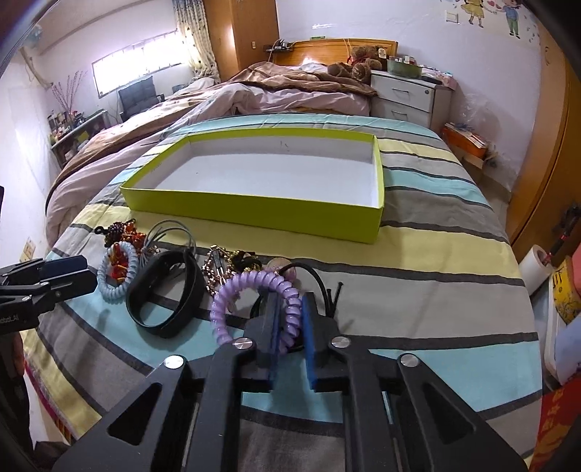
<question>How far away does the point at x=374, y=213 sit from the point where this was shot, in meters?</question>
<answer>0.140 meters</answer>
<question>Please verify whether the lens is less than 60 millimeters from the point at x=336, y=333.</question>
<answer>Nope</answer>
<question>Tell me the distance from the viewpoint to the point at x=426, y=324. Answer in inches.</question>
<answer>4.4 inches</answer>
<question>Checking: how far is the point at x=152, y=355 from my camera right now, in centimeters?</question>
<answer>11.0 centimeters</answer>
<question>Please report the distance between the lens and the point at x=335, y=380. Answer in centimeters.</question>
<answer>6.4 centimeters</answer>
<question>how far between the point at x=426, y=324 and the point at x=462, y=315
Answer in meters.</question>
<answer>0.032 meters</answer>
